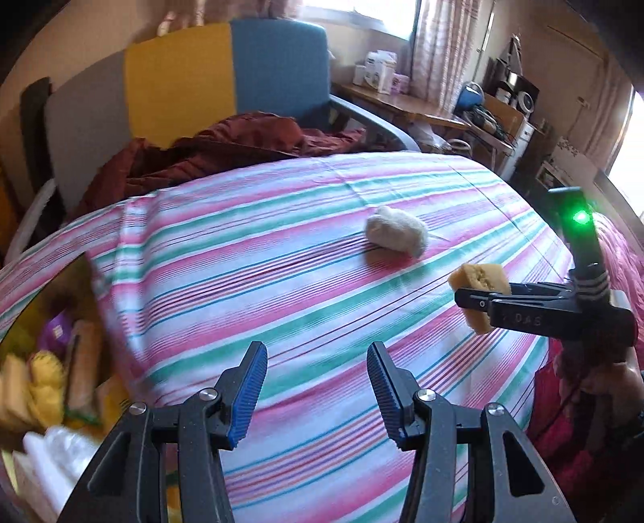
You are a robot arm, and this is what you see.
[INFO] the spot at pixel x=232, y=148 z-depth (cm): 41.7
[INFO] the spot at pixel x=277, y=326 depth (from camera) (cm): 22.0
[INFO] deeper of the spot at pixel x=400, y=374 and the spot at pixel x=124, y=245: spot at pixel x=124, y=245
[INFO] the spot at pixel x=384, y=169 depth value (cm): 42.5
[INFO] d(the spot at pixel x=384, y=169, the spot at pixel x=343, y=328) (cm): 34.0
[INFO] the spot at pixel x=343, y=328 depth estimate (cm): 22.6
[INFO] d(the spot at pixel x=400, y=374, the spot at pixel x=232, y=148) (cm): 48.6
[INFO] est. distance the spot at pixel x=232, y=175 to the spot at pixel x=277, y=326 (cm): 27.7
